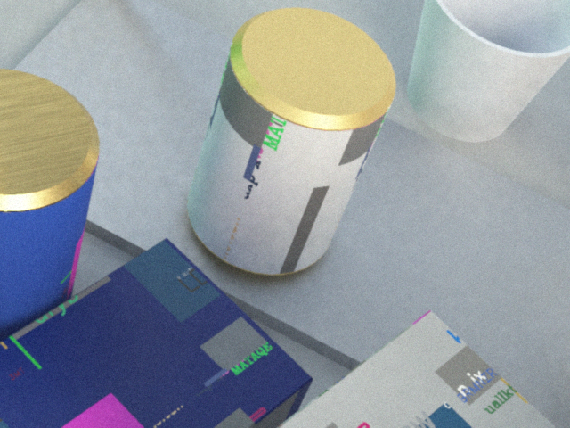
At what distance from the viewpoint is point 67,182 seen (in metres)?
0.46

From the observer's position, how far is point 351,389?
373 millimetres

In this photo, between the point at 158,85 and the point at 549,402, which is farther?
the point at 158,85

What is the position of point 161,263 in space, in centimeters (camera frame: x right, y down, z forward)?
(-5.4, 2.2, 53.7)

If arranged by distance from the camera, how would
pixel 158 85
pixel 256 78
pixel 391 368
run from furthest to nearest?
pixel 158 85 > pixel 256 78 > pixel 391 368

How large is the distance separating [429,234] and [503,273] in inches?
1.66

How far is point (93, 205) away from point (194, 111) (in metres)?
0.09

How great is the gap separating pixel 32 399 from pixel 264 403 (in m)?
0.09

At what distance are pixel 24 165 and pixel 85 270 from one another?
12.1cm

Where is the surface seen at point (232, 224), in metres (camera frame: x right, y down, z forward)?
(-0.024, 0.005, 0.561)

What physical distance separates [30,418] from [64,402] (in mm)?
15

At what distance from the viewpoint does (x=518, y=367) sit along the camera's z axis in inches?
23.17

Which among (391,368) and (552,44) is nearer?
(391,368)

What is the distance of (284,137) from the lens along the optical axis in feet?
1.68

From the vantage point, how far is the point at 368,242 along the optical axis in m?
0.62

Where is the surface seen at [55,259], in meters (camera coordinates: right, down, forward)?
(-0.092, 0.018, 0.491)

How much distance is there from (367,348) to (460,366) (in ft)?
0.61

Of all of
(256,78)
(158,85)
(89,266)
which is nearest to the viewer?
(256,78)

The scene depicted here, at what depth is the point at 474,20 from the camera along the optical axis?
71.2 cm

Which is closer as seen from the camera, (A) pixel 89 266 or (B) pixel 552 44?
(A) pixel 89 266

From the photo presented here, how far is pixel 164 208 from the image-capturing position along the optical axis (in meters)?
0.60

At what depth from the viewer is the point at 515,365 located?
589 millimetres

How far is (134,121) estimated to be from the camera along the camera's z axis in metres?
0.63
